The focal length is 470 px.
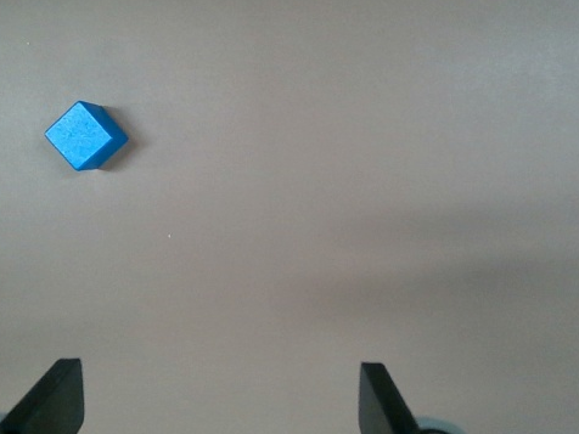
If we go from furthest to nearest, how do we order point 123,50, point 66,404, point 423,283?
point 423,283, point 123,50, point 66,404

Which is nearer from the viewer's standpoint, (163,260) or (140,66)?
(140,66)

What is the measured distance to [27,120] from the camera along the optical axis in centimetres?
47.2

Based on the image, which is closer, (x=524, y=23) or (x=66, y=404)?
(x=66, y=404)

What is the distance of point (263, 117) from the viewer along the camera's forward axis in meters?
0.482

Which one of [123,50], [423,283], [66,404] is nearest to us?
[66,404]

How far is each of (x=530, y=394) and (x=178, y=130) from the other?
47.9cm

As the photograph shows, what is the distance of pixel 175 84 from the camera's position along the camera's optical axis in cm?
47.4

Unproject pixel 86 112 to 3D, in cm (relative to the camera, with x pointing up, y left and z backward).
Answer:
(9.8, 19.0, -42.6)

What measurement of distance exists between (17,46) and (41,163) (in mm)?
123

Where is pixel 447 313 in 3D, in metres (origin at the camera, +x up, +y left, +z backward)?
(-0.103, -0.169, -0.522)

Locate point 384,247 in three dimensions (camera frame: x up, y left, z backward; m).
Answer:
(-0.032, -0.100, -0.508)

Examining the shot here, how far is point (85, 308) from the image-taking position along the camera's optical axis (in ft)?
1.656

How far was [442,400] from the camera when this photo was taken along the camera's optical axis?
53.7 cm

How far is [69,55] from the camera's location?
1.525 feet

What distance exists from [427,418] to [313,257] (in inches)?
8.81

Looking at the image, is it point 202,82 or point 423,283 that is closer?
point 202,82

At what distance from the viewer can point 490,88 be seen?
1.601 ft

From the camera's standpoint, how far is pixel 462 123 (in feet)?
1.614

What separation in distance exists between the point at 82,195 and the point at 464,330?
43.6 cm

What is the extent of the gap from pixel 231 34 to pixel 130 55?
0.106 metres

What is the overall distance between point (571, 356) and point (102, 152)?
0.539m

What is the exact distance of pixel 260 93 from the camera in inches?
18.85
